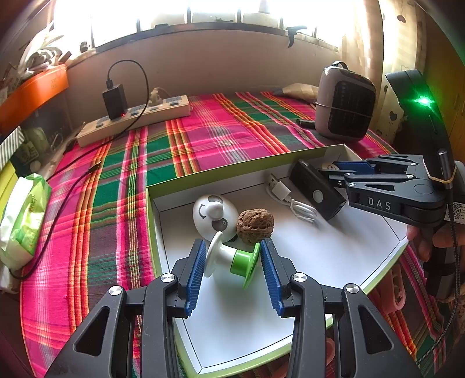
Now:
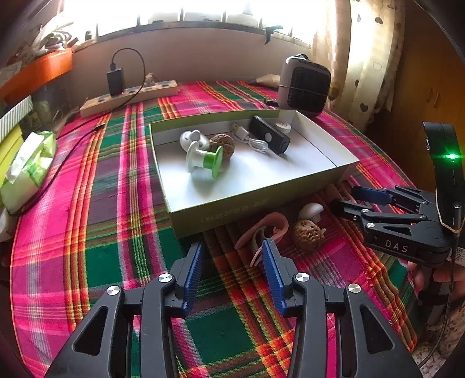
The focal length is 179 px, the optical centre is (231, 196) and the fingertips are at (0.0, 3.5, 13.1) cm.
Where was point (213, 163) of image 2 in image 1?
[247, 272]
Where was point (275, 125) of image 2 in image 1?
[322, 171]
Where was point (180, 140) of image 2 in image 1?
[194, 215]
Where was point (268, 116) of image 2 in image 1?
[312, 156]
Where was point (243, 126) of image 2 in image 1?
[283, 178]
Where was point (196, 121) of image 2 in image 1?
[216, 175]
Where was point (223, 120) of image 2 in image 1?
[254, 170]
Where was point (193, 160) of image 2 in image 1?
[216, 263]
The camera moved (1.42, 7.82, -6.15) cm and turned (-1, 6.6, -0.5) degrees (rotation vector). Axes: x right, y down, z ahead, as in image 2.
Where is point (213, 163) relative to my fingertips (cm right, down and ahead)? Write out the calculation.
Same point in image 1: (247, 272)
Lens distortion: small
With the camera's turn undone = (247, 272) rotated by (1, -6.6, 0.5) degrees = (226, 268)
Parallax in y = 268 - 163 = 105 px
Pixels from centre = 268 - 196 = 72 px
Depth = (focal length · move down - pixels from centre · move ahead) / parallax = (179 · 7.82 - 72 · (-6.15)) / 105 = (1399.78 - (-442.8)) / 105 = 1842.58 / 105 = 17.5 cm
Right of the camera = (x - centre x) · depth / focal length = (213 - 231) · 17.5 / 179 = -1.8 cm
Down from the camera = (y - centre y) · depth / focal length = (163 - 196) · 17.5 / 179 = -3.2 cm
From the fingertips = (right, down, depth) - fingertips = (-1.8, -3.2, 17.5) - (0.0, 3.5, 13.1) = (-1.8, -6.7, 4.4) cm
Would the fingertips close on that exact spot? no
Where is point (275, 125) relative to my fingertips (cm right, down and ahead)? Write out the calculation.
Same point in image 1: (322, 171)
Lens distortion: too large to triangulate
Estimated depth ≈ 27.4 cm
Right of the camera ≈ 7.2 cm
Down from the camera ≈ -11.7 cm
From the fingertips = (right, down, depth) - fingertips = (7.2, -11.7, 27.4) - (0.0, 3.5, 13.1) = (7.2, -15.2, 14.3) cm
Would the fingertips close on that exact spot? no
